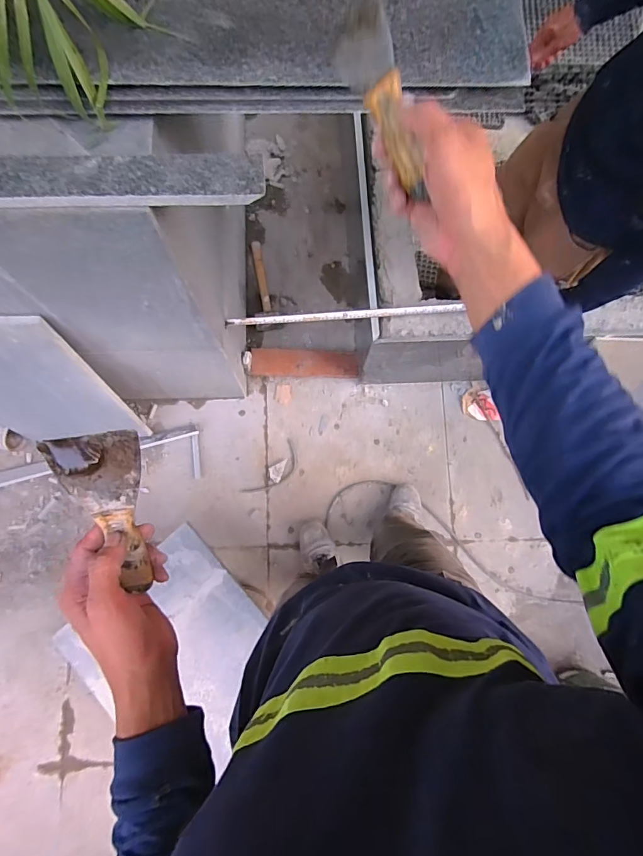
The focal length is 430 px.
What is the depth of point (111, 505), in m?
0.371
